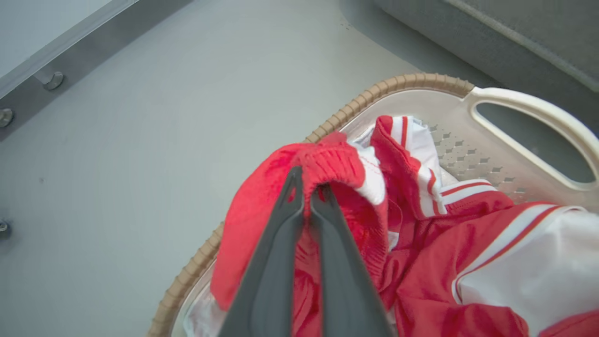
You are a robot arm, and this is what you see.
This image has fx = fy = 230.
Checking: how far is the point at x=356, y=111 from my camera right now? 7.6in from the camera.
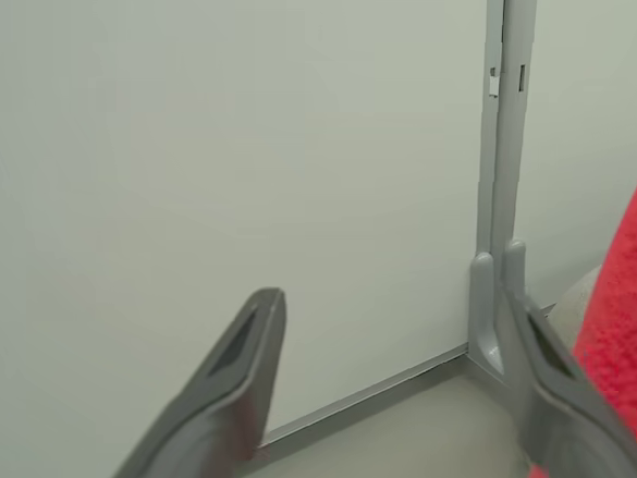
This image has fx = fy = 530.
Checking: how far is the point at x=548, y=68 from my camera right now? 29.0in from the camera.
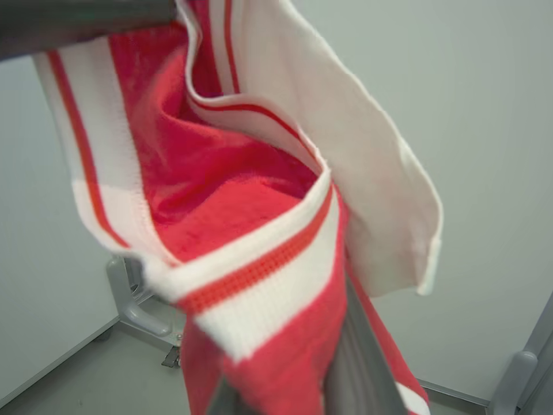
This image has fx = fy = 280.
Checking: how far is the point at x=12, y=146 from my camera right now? 21.0in from the camera.
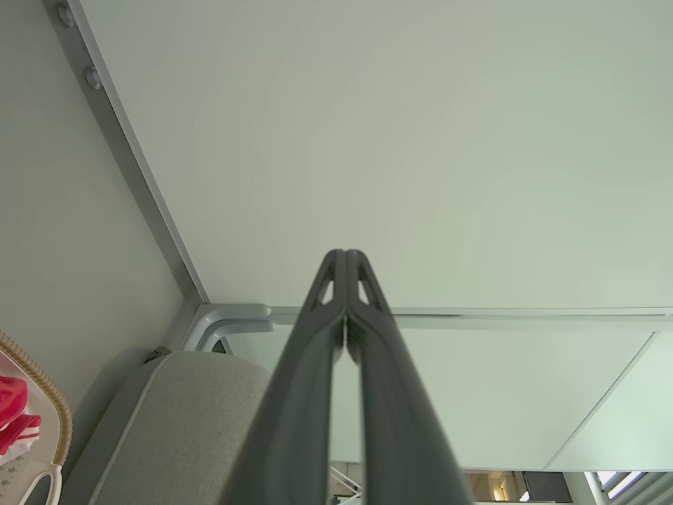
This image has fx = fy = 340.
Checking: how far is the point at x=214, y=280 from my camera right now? 32.5in from the camera.
